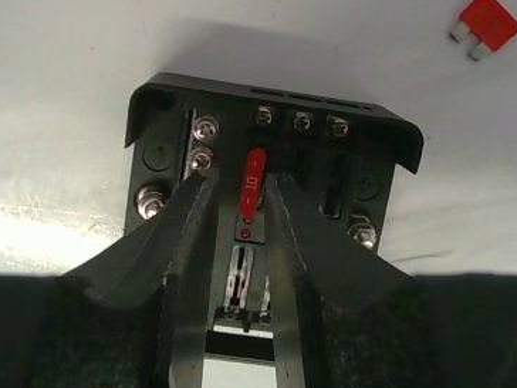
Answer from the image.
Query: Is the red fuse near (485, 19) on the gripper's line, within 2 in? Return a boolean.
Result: False
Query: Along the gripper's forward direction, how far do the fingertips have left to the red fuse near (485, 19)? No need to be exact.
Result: Close to 3 in.
